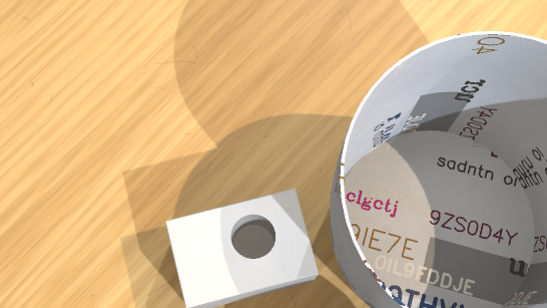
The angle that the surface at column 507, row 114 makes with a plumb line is 5°.
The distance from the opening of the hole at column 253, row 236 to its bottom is 3.0 centimetres.
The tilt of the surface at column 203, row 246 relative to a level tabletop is 0°.
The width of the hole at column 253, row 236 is 2.1 centimetres.
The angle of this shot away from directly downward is 15°.
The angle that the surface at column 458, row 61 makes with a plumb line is 1°.
